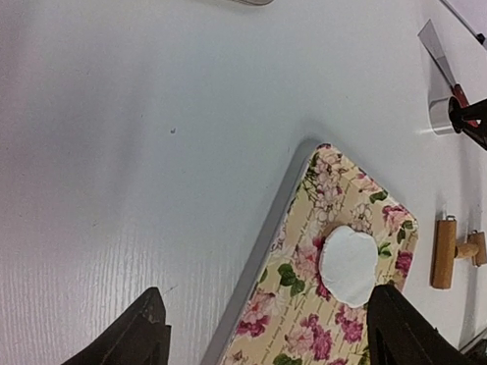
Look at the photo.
- How far from the tips of my gripper is the dough at x=349, y=261, in cm?
- 24.9 cm
- Does the end effector need a leftward or rightward shift to align with the wooden roller at x=447, y=251?
- right
- The wooden roller at x=447, y=251 — how far ahead of the fingertips along the approach axis, in cm?
- 25.2 cm
